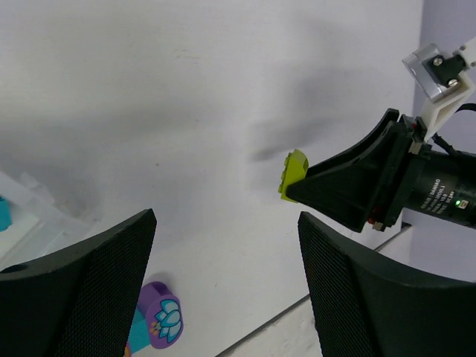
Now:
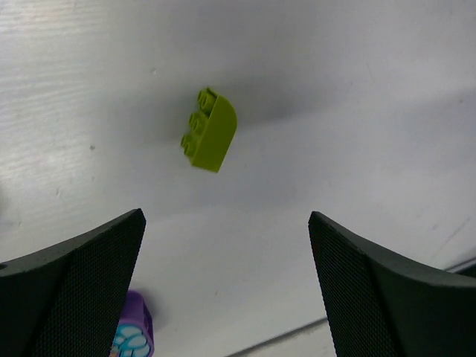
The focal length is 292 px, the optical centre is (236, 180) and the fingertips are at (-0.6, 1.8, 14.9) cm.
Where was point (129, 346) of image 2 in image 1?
[168, 323]
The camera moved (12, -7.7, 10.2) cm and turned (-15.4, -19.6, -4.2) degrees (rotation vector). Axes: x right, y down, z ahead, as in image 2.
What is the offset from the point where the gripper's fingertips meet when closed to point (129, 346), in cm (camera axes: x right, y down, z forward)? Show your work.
In image 1: (168, 323)
Lens distortion: small
Corrected for the turn = (168, 323) rotated by (15.4, 19.6, 4.2) degrees = (265, 231)
Parallax in x = 265 - 129 = 136 px
Pixels from centre = 265 - 236 = 29 px
Depth = (focal length * move right - pixels from centre * move ahead) / parallax = (292 * 12 - 29 * 10.2) / 136 = (3504 - 295.8) / 136 = 3208.2 / 136 = 23.6 cm
Right of the camera ≈ -8.7 cm
Down from the camera ≈ 13.6 cm
Offset = (right, down, depth) - fingertips = (-8.7, 13.6, 23.6) - (-0.6, 1.8, 14.9) = (-8.1, 11.8, 8.7) cm
Between the fingers? no
